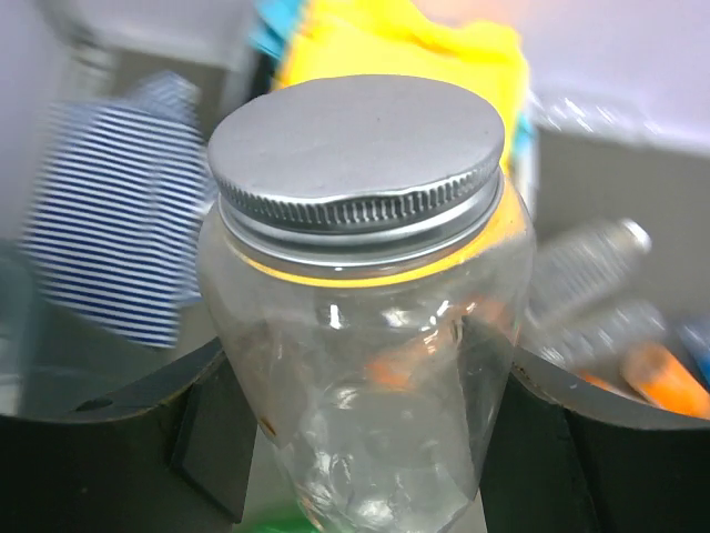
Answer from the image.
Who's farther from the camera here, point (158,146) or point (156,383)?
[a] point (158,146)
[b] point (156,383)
[a]
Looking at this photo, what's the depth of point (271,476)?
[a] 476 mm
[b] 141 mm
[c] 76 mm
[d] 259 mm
[a]
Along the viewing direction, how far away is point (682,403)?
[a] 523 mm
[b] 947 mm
[a]
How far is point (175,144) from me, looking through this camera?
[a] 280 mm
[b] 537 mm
[b]
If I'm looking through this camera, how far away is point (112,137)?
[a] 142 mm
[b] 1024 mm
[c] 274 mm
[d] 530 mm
[d]
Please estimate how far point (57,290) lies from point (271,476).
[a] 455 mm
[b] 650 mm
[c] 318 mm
[c]
